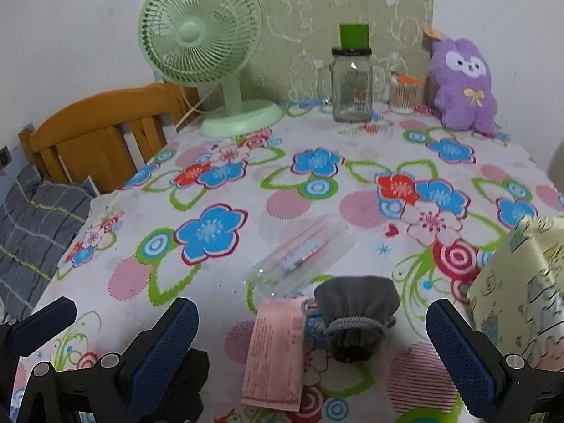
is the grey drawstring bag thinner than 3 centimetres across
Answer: No.
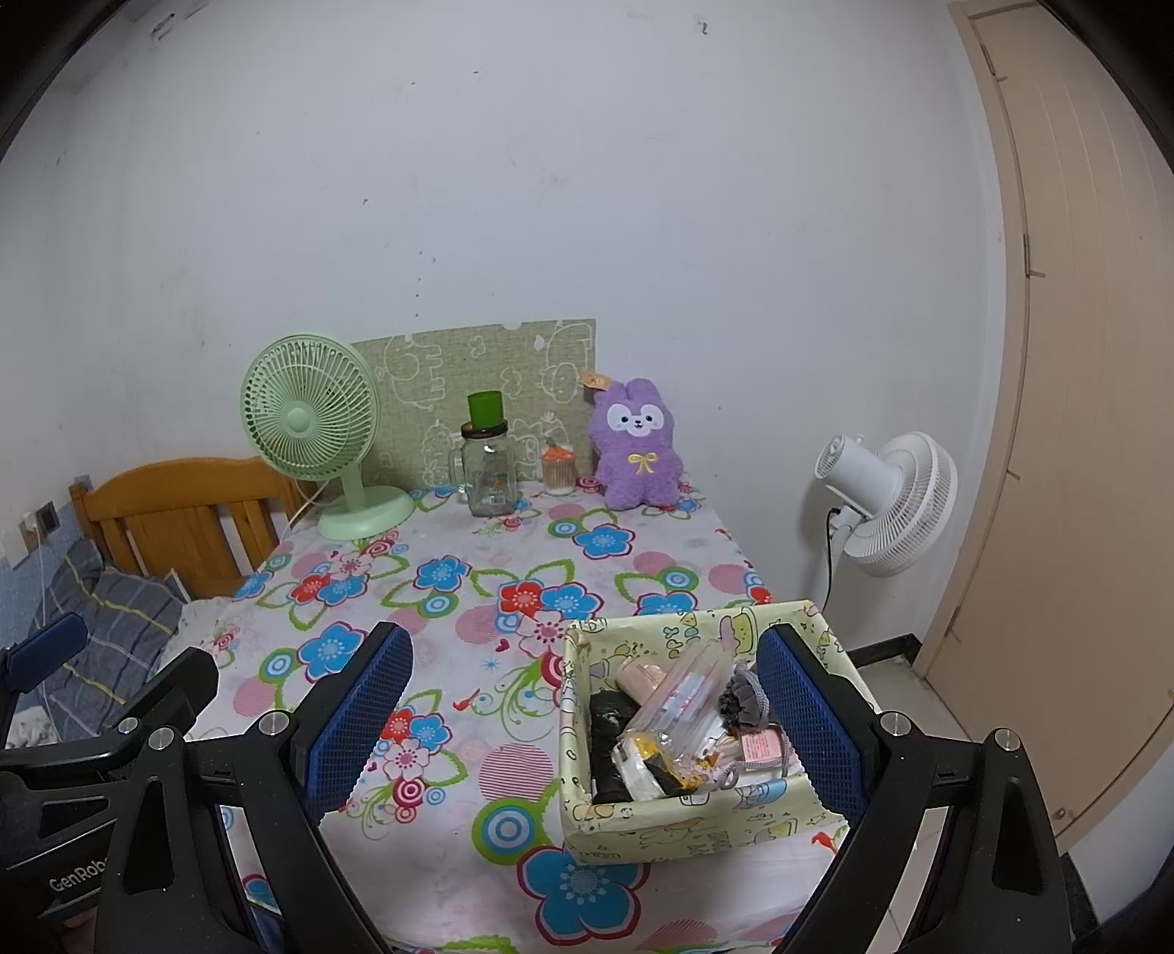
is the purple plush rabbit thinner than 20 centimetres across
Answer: Yes.
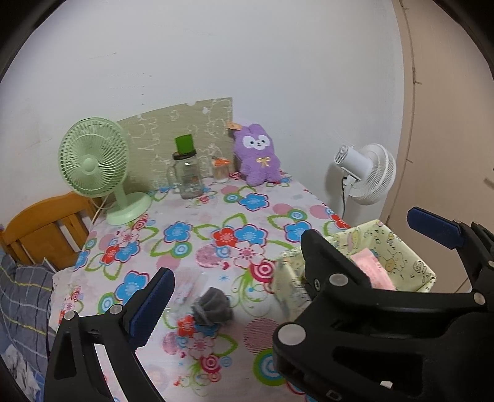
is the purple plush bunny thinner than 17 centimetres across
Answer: Yes.
